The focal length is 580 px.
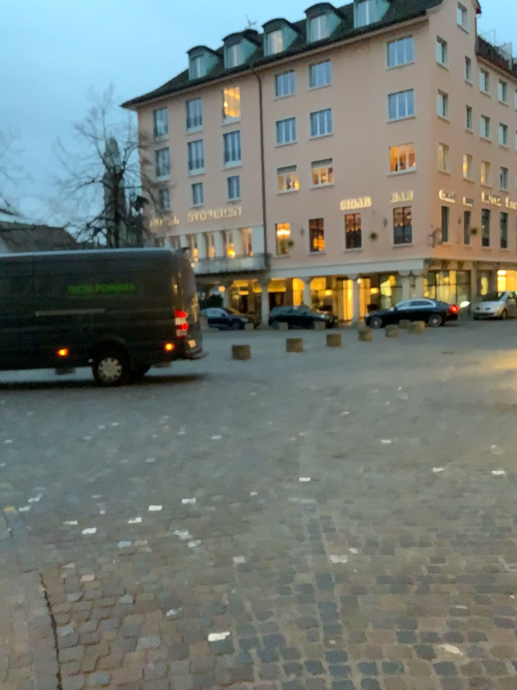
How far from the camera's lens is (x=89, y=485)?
16.0 feet

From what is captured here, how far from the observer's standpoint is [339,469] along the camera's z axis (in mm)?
4898

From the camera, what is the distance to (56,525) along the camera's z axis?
395 cm

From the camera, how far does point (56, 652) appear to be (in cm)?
242

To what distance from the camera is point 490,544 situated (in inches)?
129

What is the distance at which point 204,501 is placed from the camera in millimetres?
4277

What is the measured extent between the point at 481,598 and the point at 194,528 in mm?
1798

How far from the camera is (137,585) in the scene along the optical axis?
2.97 meters

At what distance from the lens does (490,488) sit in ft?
13.9

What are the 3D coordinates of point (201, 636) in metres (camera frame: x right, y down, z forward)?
(-0.24, 1.27, 2.47)

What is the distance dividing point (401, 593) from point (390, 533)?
74 cm

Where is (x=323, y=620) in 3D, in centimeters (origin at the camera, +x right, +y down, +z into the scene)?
(29, 124, 255)

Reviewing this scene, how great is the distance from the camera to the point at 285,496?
429cm

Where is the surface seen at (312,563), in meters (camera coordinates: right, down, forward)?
(0.30, 1.22, 3.13)
